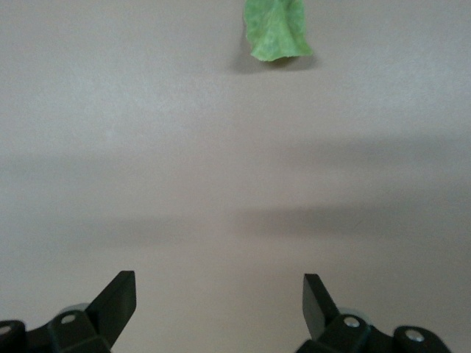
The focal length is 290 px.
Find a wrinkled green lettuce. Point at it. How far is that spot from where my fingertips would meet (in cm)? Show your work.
Where the fingertips would meet: at (219, 287), depth ≈ 16.4 cm
Wrinkled green lettuce: at (275, 23), depth ≈ 26.1 cm
Forward = object depth - fingertip depth = 26.1 - 16.4 = 9.7 cm
Right of the fingertips ≈ 4.5 cm
Down from the fingertips ≈ -20.6 cm
Straight-line distance = √(forward² + right² + down²) = √(9.7² + 4.5² + (-20.6)²) = 23.2 cm
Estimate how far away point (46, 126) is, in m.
0.335
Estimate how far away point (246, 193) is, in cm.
33.9
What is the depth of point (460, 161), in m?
0.320
